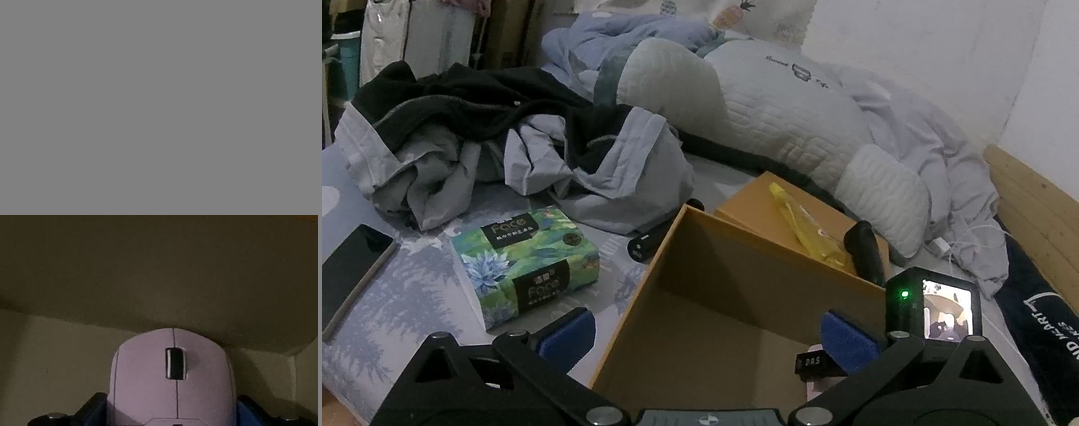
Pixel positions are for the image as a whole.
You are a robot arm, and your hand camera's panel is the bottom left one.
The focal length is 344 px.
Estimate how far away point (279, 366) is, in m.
0.177
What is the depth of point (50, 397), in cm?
15.7
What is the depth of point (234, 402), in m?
0.125
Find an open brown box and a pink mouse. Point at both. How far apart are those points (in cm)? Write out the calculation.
Open brown box: at (130, 234), depth ≈ 11.4 cm
Pink mouse: at (171, 402), depth ≈ 11.6 cm
Offset across the image ≈ 5.9 cm
Depth offset = 11.6 - 11.4 = 0.2 cm
Total distance = √(offset across the image² + depth offset²) = √(5.9² + 0.2²) = 5.9 cm
